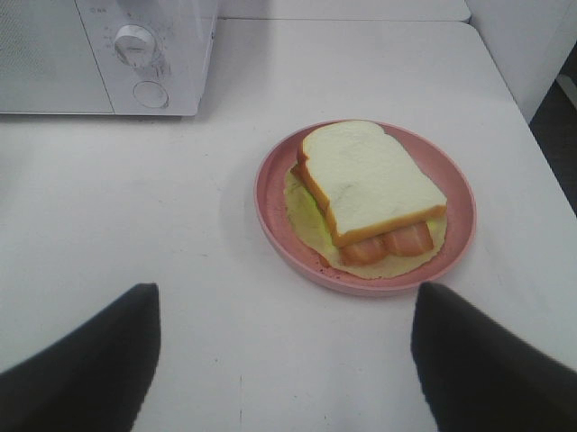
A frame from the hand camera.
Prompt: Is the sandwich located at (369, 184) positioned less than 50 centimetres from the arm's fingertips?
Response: yes

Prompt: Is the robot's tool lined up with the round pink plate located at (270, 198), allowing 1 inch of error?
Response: no

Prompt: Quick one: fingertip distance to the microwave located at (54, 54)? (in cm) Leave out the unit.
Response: 44.1

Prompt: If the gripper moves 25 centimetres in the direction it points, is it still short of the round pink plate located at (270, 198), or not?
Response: yes

